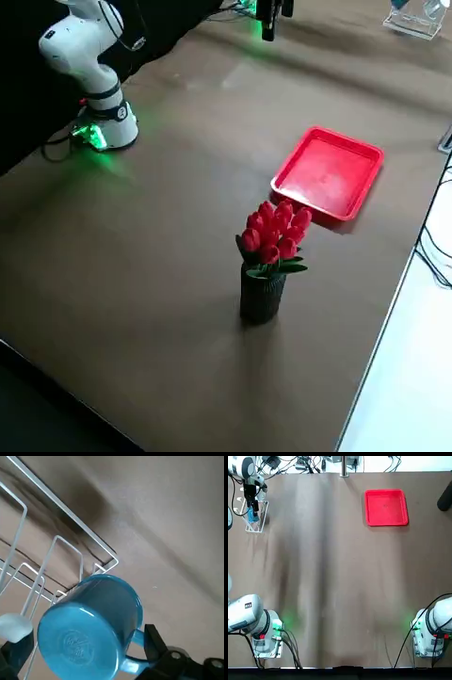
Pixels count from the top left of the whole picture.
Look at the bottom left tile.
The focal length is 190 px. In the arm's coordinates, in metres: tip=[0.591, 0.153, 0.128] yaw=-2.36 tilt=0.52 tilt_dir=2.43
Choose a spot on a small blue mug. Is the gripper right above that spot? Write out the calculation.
Small blue mug: at (89, 628)
Spot straight below the gripper: (89, 626)
Offset right in the image ≈ 0.001 m
Offset up in the image ≈ 0.027 m
Image right, in the arm's axes = (cos(yaw), sin(yaw)) = (cos(-2.36), sin(-2.36)) = (-0.710, -0.704)
Image up, in the arm's axes = (-sin(yaw), cos(yaw)) = (0.704, -0.710)
Move = offset right × image right + offset up × image up = 0.001 × (-0.710, -0.704) + 0.027 × (0.704, -0.710) = (0.018, -0.020) m
Target = tip + move = (0.591, 0.153) + (0.018, -0.020) = (0.609, 0.133) m
Length of the move = √(0.018² + (-0.020)²) = 0.027 m
Lined up (within 0.02 m)? 0.027 ≥ 0.02, so no
